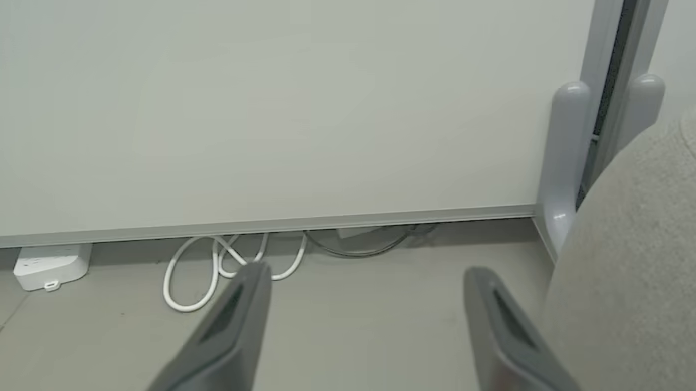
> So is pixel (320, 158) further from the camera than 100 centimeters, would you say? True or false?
false
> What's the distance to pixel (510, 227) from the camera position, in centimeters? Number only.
72.9
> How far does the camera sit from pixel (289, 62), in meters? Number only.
0.538
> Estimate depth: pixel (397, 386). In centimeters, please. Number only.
51.9
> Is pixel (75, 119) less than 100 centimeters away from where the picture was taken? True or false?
true
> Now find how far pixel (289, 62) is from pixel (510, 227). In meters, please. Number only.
0.406
